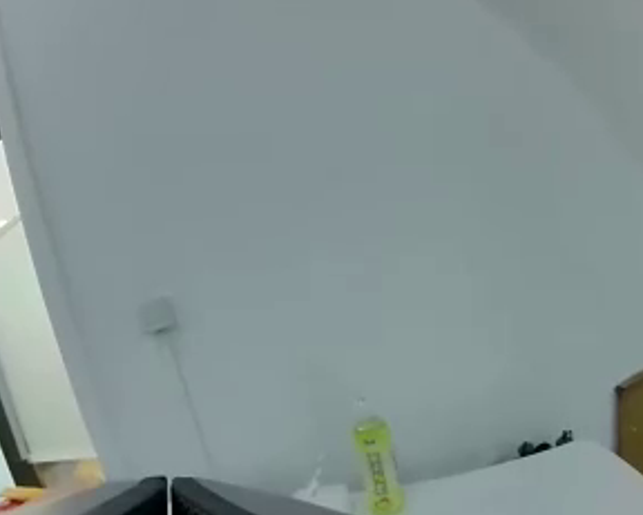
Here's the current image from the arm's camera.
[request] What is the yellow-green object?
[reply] It is a bottle with a yellow-green look and dark markings.
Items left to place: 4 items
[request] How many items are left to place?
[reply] 4 items
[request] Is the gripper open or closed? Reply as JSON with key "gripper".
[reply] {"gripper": "closed"}
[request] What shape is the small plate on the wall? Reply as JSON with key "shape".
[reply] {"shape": "square"}
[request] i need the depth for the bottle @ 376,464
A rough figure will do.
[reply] 53 centimetres
